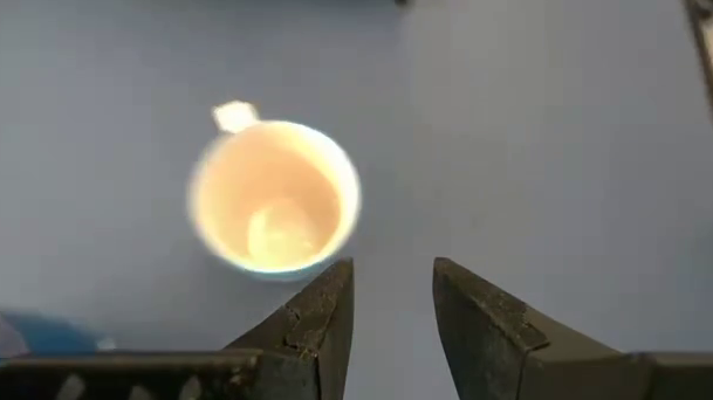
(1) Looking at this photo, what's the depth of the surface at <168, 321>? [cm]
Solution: 26.3
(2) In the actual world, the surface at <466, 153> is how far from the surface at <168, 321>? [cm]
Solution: 26.8
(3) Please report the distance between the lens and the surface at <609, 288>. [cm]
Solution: 30.6
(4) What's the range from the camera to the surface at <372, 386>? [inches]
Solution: 10.4
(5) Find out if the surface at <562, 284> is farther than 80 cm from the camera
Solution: nope
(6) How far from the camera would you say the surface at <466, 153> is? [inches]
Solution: 13.0
